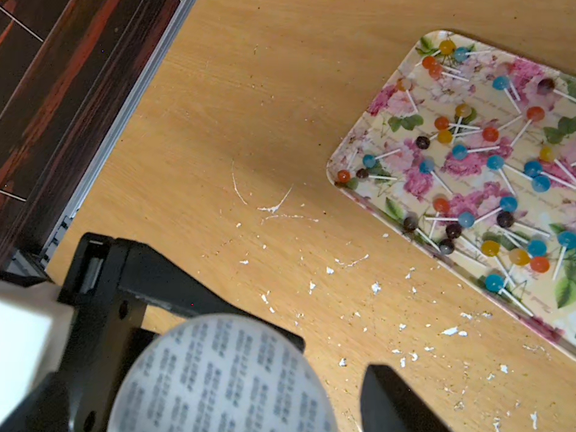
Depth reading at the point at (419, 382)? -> around 43.6 cm
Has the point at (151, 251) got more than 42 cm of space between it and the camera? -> no
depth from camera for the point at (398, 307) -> around 45.8 cm
